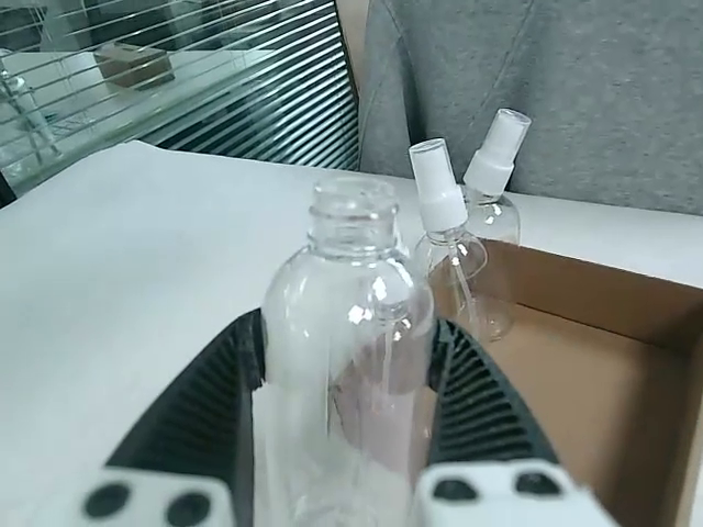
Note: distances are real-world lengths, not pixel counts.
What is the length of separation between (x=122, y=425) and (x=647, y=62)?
0.426 m

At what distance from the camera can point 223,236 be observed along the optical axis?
1.653 ft

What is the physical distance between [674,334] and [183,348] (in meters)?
0.327

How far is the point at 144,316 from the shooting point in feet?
1.355

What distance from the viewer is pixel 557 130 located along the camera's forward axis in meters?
0.402

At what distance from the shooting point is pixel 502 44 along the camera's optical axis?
393 millimetres

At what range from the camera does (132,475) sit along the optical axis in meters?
0.074

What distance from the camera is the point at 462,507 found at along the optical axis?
0.236ft

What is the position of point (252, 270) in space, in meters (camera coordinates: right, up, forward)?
(-0.100, -0.006, 0.445)

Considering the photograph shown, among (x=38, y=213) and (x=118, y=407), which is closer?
(x=118, y=407)

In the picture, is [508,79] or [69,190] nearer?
[508,79]

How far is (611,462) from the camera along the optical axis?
25.2 cm

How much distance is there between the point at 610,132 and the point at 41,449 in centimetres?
45.4

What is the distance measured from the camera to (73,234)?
1.826 feet

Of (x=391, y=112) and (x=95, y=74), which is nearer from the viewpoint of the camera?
(x=391, y=112)

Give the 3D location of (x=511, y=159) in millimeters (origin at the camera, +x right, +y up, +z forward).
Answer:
(75, 52, 249)

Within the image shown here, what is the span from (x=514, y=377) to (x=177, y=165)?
557mm

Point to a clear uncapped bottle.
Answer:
(348,275)
